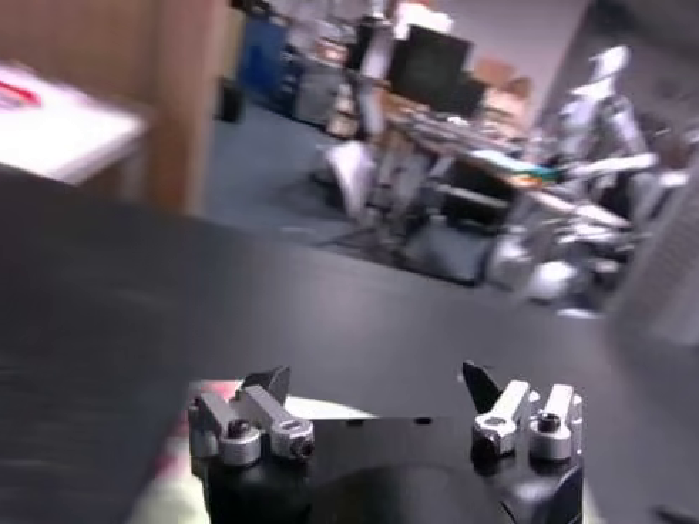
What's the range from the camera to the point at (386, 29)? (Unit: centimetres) 285.0 cm.
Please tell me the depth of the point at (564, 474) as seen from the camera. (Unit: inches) 5.8 in.
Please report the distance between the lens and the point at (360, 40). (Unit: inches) 114.3 in.
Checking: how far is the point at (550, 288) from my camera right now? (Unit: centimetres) 280.8 cm.
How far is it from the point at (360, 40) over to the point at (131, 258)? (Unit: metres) 2.802 m.
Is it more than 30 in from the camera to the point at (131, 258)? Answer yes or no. No.
